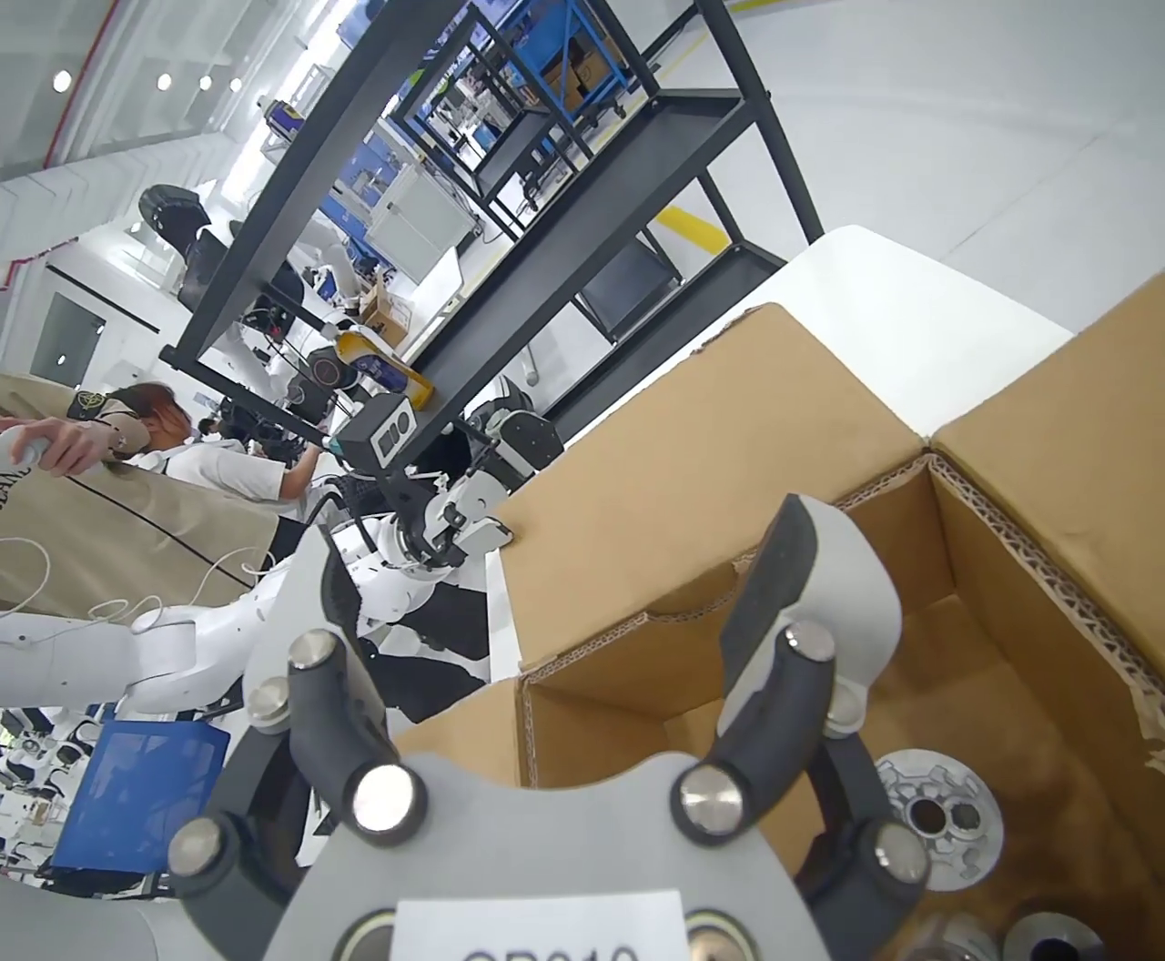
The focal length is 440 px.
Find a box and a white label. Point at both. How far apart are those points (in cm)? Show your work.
Box: pixel (661, 535), depth ≈ 23.4 cm
White label: pixel (604, 925), depth ≈ 5.0 cm
Gap in the image plane ≈ 4.7 cm
Depth gap = 23.4 - 5.0 = 18.4 cm
Total distance = √(gap in the image plane² + depth gap²) = √(4.7² + 18.4²) = 19.0 cm
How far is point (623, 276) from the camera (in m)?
1.728
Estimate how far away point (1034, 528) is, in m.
0.135
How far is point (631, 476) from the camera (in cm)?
26.3
